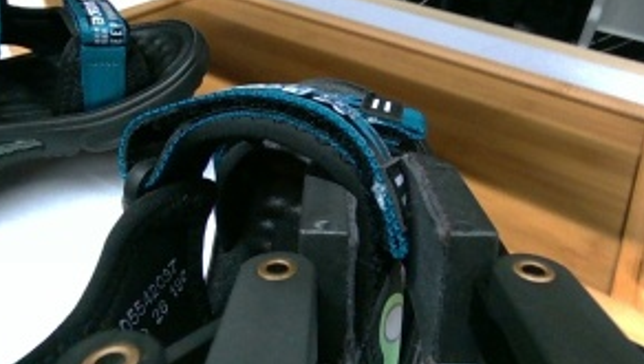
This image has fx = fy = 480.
Operator: Is the spot at pixel (609, 312) at less than 17 inches from the camera?
Robot: yep
Operator: Could you tell me how far apart the spot at pixel (356, 49) and the spot at pixel (607, 58) really are?
Robot: approx. 10.0 inches
Operator: depth from camera for the spot at pixel (356, 49)
Robot: approx. 16.1 inches
Operator: Compare the spot at pixel (80, 56) with the spot at pixel (464, 36): which one is closer to the camera?
Robot: the spot at pixel (80, 56)
Operator: What's the camera depth reading for the spot at pixel (607, 58)?
Robot: approx. 17.9 inches
Operator: What's the depth of the spot at pixel (25, 80) in this frame?
Robot: approx. 8.8 inches
